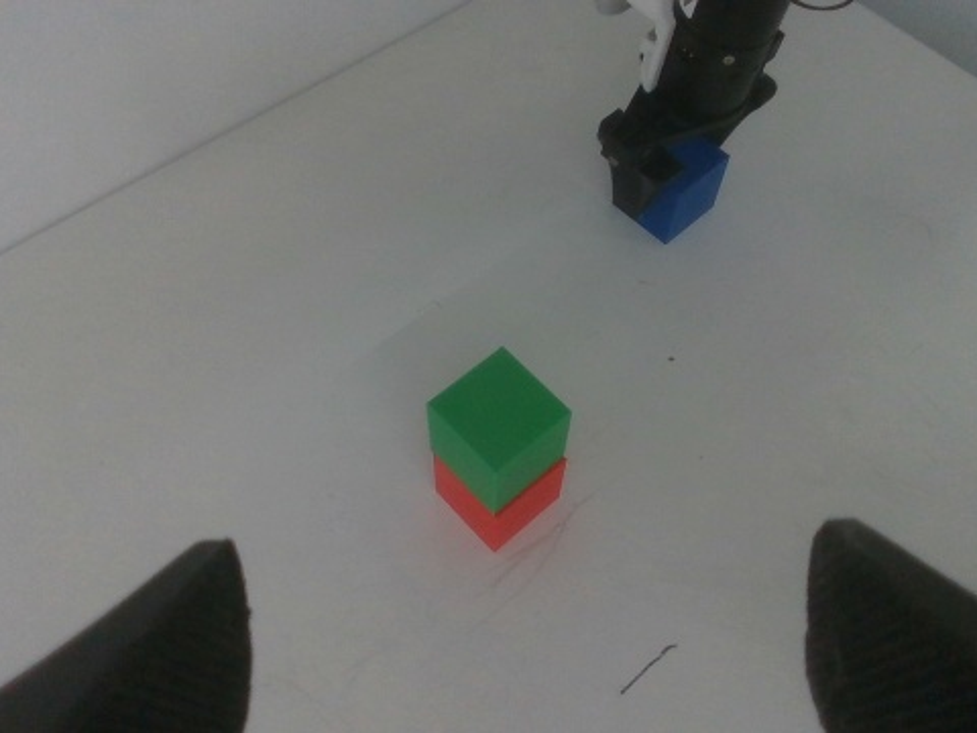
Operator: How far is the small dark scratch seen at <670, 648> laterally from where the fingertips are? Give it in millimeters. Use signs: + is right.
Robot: +84
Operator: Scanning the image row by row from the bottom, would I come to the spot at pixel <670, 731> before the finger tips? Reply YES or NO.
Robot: YES
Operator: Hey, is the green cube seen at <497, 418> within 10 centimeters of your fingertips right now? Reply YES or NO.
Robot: NO
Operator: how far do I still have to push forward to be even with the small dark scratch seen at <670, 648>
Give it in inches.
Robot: 11.7
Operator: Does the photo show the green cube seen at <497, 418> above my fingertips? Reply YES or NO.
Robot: YES
